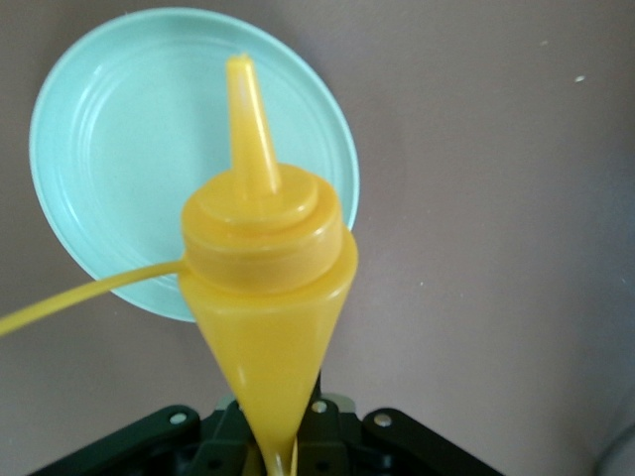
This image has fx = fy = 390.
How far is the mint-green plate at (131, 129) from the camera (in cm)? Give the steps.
True span ≈ 18.4 cm
Edge pixels: (31, 163), (335, 100)
Span in the image = √((335 - 31)² + (163 - 100)²) = 310 px
Depth = focal length · true span / span in the image = 390 · 18.4 / 310 = 23.1 cm
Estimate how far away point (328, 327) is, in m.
0.129
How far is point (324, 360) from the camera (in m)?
0.340
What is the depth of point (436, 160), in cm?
26.9
